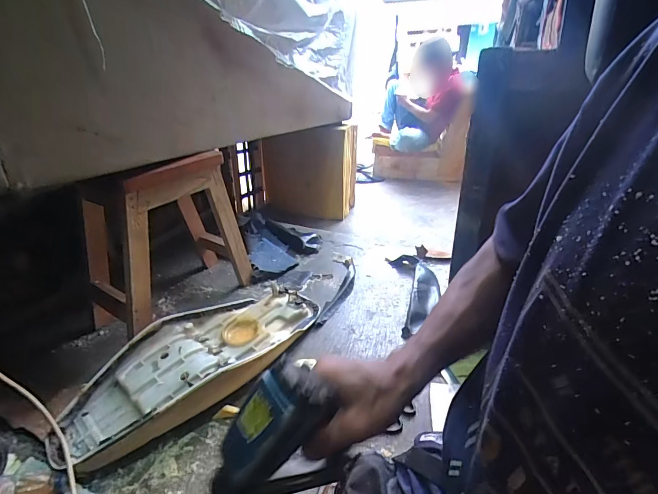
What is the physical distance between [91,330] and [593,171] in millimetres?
1228

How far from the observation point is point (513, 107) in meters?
0.660

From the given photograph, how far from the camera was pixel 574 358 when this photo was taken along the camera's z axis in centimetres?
21.3

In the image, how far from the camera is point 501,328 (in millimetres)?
308

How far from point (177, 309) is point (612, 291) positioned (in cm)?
116.2

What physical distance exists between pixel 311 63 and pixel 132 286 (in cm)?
95.2

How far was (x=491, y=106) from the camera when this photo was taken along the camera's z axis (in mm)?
653

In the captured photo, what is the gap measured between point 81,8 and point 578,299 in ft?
2.853

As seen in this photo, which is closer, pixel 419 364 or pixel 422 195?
pixel 419 364

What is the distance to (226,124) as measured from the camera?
1.159m

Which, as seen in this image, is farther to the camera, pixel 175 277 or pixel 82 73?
pixel 175 277

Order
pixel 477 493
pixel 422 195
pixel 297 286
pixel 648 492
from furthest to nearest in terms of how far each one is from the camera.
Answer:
pixel 422 195 → pixel 297 286 → pixel 477 493 → pixel 648 492

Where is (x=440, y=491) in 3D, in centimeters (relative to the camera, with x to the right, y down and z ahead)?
(11.0, 24.2, 36.7)

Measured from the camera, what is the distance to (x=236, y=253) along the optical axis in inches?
47.25

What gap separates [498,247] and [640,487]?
245 mm

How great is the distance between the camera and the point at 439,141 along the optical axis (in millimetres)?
2335

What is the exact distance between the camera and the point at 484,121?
0.663 m

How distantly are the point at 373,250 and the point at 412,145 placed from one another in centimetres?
107.4

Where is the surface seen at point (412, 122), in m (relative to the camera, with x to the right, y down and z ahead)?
(0.506, -0.759, 2.259)

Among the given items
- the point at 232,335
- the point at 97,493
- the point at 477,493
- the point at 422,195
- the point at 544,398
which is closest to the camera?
the point at 544,398

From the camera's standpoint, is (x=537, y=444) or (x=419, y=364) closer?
(x=537, y=444)

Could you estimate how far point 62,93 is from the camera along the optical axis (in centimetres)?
69.4

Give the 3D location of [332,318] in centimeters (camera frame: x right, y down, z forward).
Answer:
(1.0, 21.4, 110.9)
